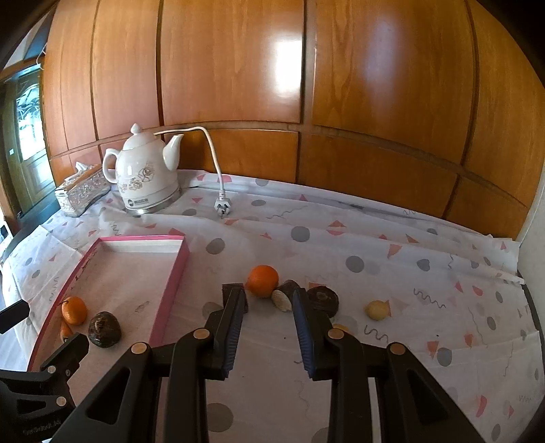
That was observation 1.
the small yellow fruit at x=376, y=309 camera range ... 219mm
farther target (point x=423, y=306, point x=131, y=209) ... point x=131, y=209
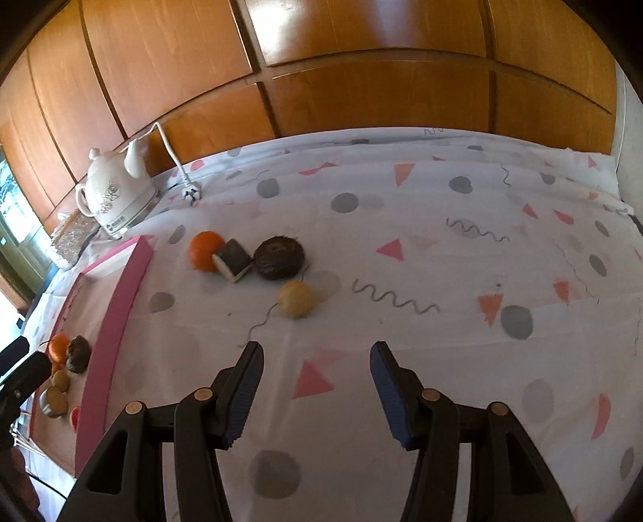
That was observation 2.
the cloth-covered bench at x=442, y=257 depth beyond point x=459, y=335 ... 45mm
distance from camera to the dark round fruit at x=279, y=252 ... 194mm
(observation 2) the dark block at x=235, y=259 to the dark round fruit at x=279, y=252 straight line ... 36mm
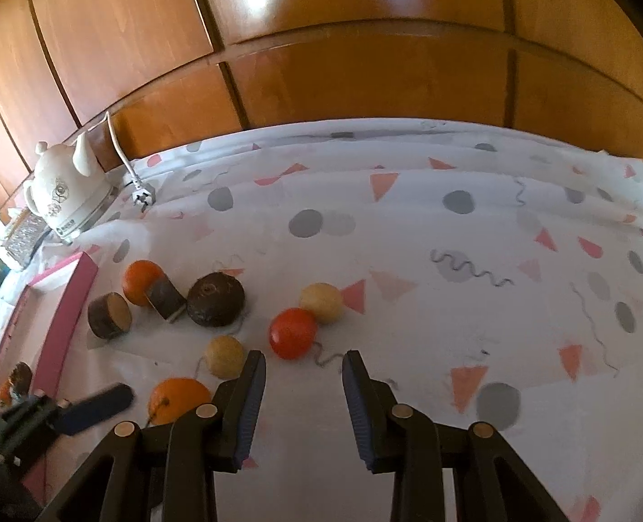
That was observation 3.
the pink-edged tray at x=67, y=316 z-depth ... 189mm
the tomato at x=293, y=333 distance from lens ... 149mm
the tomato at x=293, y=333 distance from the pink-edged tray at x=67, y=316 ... 242mm
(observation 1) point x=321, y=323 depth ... 87mm
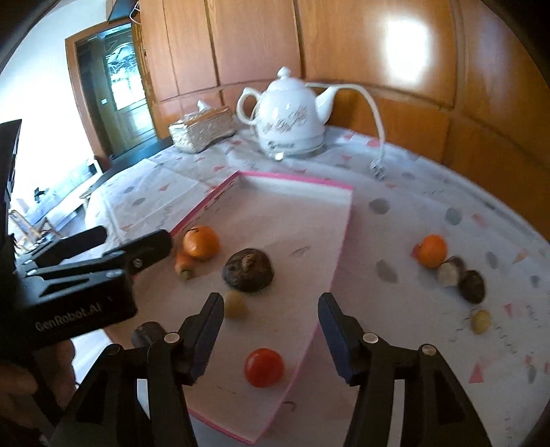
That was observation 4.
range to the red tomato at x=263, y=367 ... 126mm
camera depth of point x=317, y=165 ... 355mm
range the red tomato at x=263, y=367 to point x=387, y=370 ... 94mm
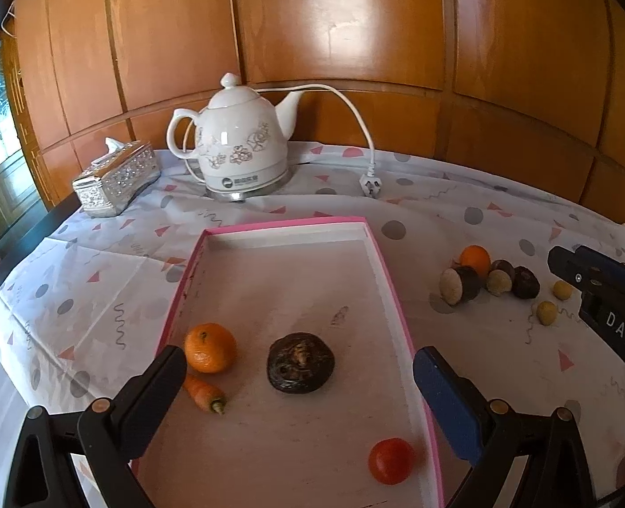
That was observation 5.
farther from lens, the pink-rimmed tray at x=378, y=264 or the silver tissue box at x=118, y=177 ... the silver tissue box
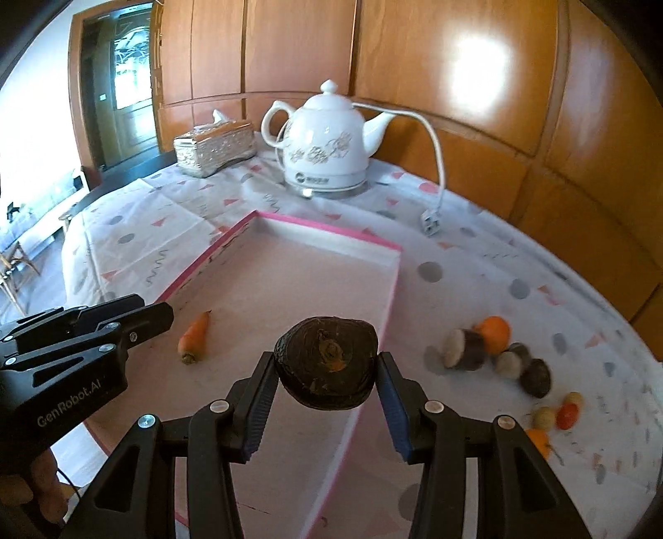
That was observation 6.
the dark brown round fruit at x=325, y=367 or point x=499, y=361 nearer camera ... the dark brown round fruit at x=325, y=367
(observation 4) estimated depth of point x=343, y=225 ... 251mm
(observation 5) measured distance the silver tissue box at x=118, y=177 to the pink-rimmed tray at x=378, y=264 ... 482mm
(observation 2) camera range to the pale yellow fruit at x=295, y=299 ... 166mm
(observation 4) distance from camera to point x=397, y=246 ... 220mm
